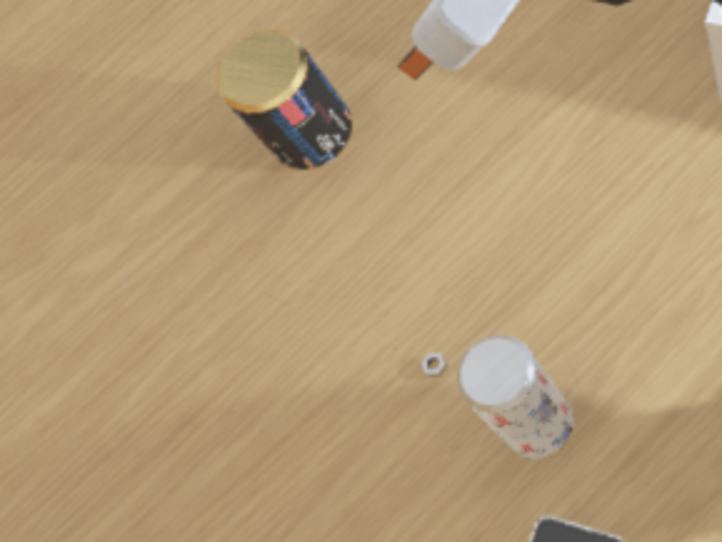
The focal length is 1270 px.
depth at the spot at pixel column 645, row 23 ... 1.05 m.
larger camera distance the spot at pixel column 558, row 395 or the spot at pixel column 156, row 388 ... The spot at pixel column 156, row 388.
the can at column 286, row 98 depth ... 1.01 m.
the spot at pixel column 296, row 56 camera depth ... 1.02 m.
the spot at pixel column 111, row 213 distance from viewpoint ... 1.16 m.
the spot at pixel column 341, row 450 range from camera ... 1.00 m.
